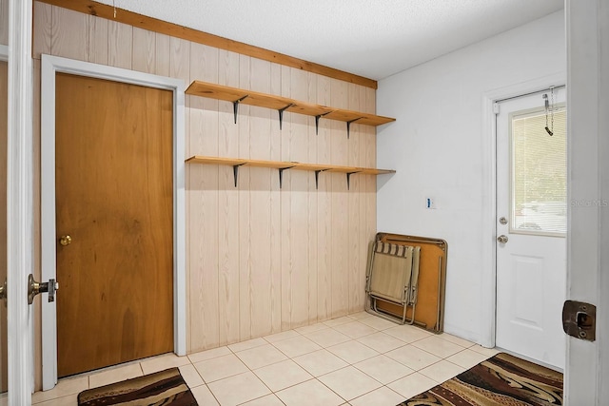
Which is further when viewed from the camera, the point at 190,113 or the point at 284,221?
the point at 284,221

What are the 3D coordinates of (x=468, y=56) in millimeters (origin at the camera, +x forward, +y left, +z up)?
(3039, -1455, 1299)

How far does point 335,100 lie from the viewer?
362 centimetres

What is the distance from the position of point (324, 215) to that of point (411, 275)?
104cm

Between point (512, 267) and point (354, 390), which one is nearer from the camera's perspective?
point (354, 390)

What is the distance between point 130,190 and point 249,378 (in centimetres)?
161

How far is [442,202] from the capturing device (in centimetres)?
325

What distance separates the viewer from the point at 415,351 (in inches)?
110

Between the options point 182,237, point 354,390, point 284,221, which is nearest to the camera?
point 354,390

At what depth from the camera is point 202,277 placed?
110 inches

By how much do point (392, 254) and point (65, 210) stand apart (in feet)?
9.47

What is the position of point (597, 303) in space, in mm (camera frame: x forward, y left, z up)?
(582, -496, -171)

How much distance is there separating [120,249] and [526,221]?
3137mm

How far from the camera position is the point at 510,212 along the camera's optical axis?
2.82 meters

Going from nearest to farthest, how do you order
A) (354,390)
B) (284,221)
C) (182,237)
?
(354,390), (182,237), (284,221)

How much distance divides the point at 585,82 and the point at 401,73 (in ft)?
10.9

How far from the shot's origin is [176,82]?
105 inches

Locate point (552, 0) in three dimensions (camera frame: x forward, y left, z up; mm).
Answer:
(2326, -1682, 1376)

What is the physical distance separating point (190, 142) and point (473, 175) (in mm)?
2415

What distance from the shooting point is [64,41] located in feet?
7.54

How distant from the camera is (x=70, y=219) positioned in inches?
93.0

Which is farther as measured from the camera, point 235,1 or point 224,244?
point 224,244

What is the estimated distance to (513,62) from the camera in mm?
2732
